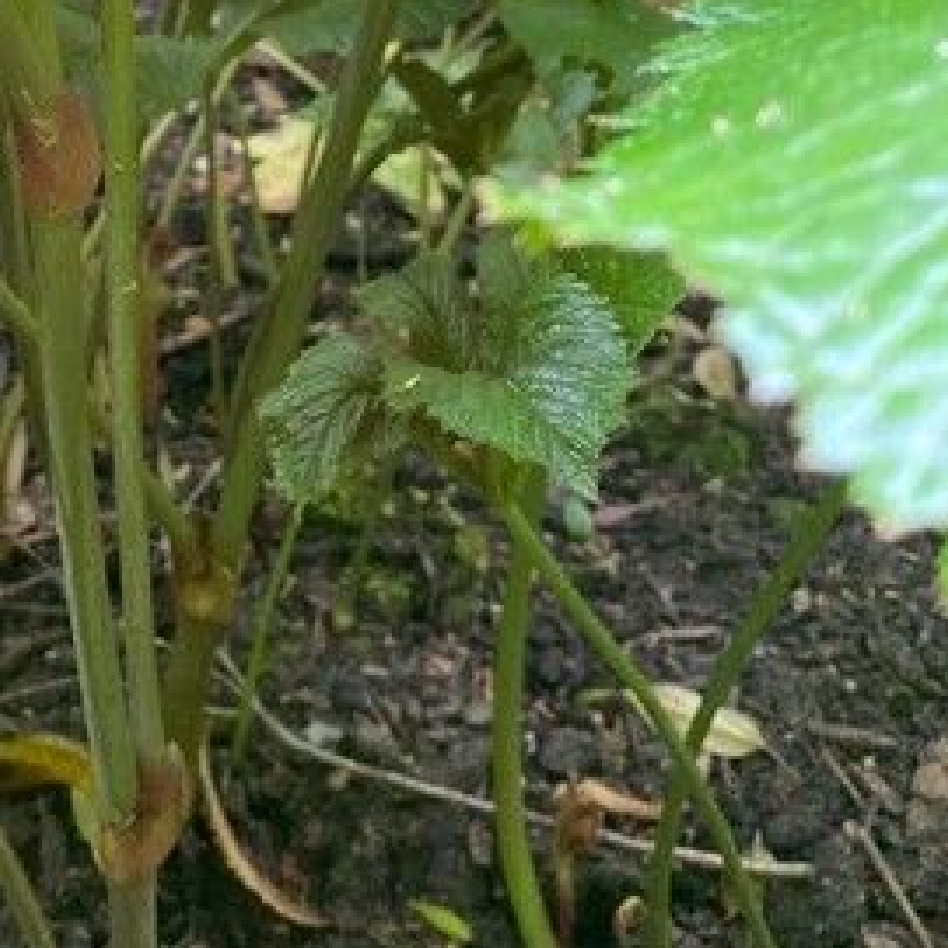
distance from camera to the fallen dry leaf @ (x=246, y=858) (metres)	0.62
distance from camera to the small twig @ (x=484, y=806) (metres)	0.64
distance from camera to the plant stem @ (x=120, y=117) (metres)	0.47
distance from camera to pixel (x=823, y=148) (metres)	0.33
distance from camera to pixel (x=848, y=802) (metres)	0.65
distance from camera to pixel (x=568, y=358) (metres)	0.47
